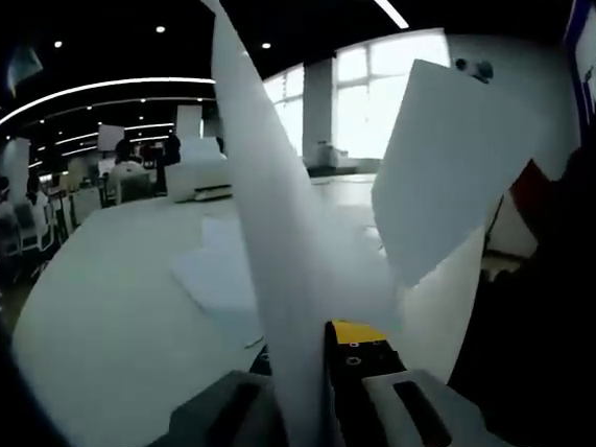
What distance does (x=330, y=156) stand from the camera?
98.05 inches

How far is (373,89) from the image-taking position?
2347 millimetres

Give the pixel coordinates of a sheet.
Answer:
(271,238)

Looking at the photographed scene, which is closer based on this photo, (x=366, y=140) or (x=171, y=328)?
(x=171, y=328)

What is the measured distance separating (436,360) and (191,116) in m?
6.293

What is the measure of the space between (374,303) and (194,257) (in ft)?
0.817

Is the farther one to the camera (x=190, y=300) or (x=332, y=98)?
(x=332, y=98)

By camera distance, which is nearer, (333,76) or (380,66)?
(380,66)

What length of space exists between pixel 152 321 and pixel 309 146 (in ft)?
11.268

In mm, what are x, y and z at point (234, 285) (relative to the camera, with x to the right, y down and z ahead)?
(-71, 68, 228)

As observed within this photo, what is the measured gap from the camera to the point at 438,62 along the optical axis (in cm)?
159.3

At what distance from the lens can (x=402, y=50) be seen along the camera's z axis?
187.4 cm

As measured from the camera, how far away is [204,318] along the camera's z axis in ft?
0.564

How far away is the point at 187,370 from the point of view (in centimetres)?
11.4

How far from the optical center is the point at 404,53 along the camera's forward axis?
187.1cm

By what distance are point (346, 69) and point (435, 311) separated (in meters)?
3.372

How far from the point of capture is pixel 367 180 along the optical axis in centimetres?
131.9

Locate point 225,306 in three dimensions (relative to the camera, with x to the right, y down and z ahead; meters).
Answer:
(-0.069, 0.078, 0.191)
